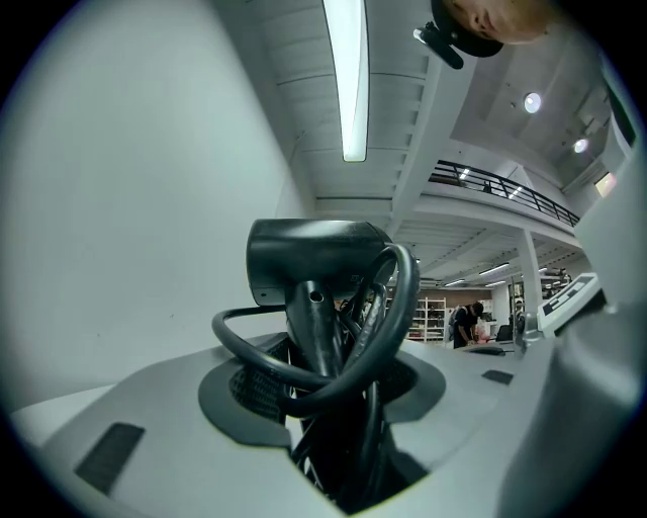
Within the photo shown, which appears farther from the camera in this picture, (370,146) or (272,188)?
(370,146)

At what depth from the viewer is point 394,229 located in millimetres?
2397

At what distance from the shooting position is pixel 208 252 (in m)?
0.554

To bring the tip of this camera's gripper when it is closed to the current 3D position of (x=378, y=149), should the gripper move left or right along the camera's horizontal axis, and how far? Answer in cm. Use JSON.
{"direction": "right", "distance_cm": 58.6}

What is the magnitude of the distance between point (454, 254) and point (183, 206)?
4453mm

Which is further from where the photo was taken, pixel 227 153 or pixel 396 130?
pixel 396 130

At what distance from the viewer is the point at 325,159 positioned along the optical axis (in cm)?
159.0

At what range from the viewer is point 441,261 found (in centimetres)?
345.8

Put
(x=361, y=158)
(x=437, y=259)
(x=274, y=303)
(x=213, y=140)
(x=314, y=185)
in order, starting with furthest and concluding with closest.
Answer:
(x=437, y=259), (x=314, y=185), (x=361, y=158), (x=213, y=140), (x=274, y=303)

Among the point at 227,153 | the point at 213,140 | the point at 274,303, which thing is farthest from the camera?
the point at 227,153

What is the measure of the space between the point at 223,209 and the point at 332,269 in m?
0.718

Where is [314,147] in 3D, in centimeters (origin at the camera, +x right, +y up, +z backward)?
(-8.1, 121.0, -144.1)

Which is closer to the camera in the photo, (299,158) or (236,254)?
(236,254)

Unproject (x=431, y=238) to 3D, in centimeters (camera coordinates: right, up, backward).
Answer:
(225.1, 42.1, -275.9)

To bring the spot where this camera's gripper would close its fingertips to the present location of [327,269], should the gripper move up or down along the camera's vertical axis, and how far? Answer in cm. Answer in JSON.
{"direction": "up", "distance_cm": 4.5}

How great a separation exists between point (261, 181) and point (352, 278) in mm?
994

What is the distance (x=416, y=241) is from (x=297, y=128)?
299.1 centimetres

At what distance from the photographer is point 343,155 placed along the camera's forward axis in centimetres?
117.0

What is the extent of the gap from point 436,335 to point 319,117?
599.9 centimetres

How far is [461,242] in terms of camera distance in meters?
2.651

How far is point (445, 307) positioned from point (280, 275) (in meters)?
5.652

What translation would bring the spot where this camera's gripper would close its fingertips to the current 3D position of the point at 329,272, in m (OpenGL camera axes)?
(-0.003, 0.042, -0.009)

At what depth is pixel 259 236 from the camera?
11.2 cm

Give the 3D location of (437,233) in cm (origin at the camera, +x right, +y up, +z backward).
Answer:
(223.2, 49.4, -254.1)

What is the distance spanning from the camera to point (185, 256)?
44.7 centimetres

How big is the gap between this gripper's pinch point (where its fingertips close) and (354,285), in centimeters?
4.0

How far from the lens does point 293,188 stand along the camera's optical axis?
139.2 centimetres
